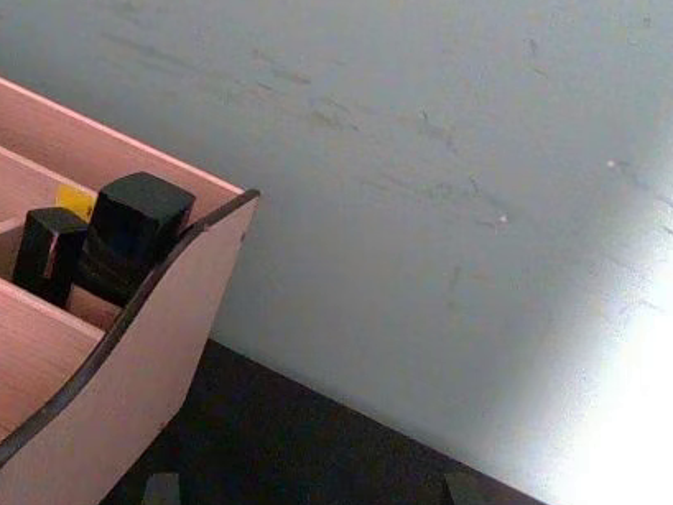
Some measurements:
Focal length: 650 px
Input: Is the camera closer to pixel x=522, y=53 than to pixel x=89, y=97? Reply YES or NO.
Output: YES
Input: I need to know: is pixel x=117, y=13 over 210 millimetres from the camera? Reply YES or NO.
Output: YES
Input: How far are pixel x=482, y=242 and pixel x=117, y=13 from each other?
Output: roughly 265 millimetres
Input: Compute the depth of pixel x=234, y=50 in camera coordinates.
Output: I'd estimate 392 millimetres.
